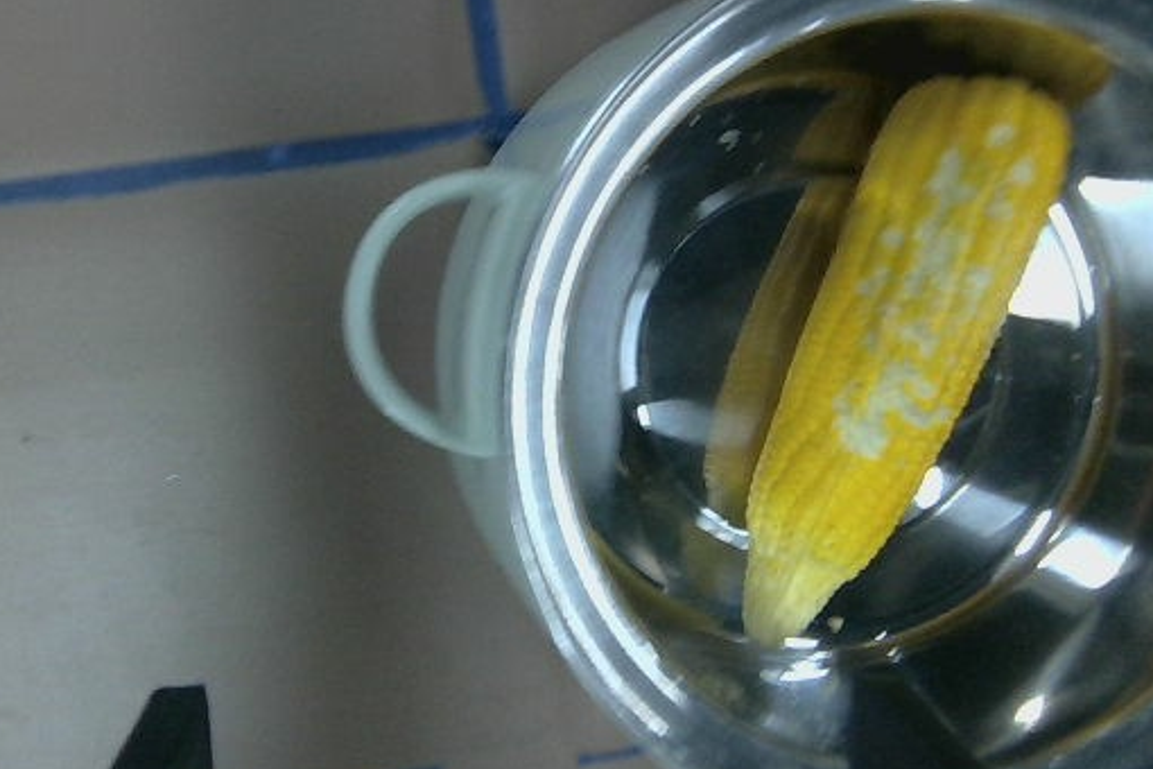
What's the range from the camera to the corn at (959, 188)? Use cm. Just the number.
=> 28.9
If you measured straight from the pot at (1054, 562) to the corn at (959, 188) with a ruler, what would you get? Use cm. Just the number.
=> 13.5
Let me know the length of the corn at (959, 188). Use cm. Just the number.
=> 18.1
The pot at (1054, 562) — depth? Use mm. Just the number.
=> 337
